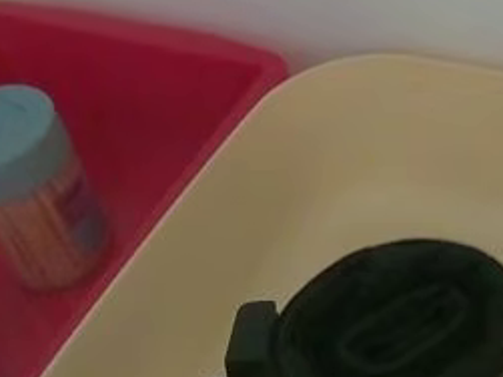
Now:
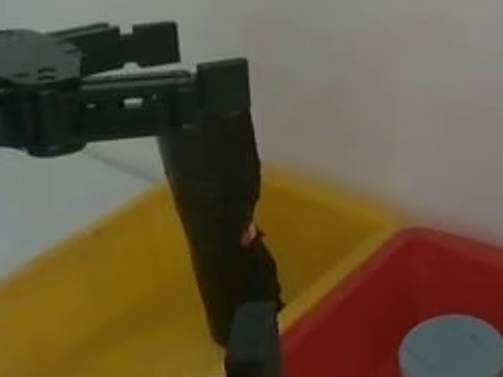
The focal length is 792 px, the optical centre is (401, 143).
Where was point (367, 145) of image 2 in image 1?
out of view
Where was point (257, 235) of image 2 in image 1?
out of view
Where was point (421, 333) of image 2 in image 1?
out of view
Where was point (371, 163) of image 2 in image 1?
out of view
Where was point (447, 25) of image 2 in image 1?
out of view
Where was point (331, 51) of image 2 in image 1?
out of view
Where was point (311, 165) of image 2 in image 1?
out of view
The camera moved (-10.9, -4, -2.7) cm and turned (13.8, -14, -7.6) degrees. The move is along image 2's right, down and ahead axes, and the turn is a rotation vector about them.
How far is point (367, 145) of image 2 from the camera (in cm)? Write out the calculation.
In image 1: out of view, so can't triangulate
Depth ≈ 50.5 cm
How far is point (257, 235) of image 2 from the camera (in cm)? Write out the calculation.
In image 1: out of view, so can't triangulate
Depth ≈ 47.4 cm
